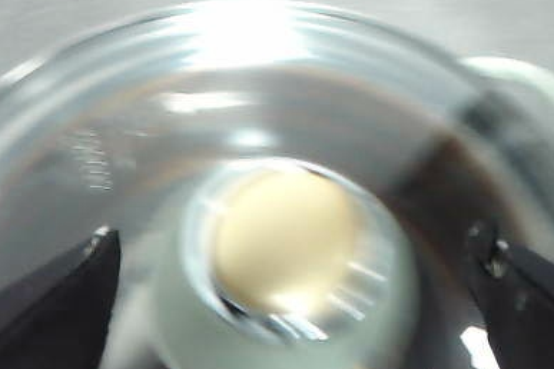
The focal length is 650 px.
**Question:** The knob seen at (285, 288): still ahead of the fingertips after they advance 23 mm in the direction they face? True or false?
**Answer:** False

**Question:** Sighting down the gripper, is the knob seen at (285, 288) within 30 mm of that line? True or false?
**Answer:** True

